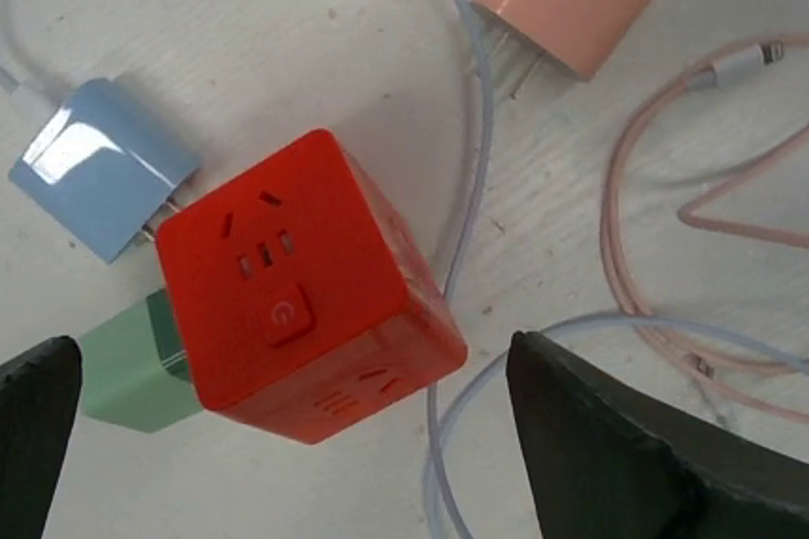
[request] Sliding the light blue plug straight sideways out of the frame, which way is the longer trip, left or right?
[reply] Right
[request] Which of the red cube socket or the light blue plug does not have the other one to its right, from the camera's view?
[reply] The red cube socket
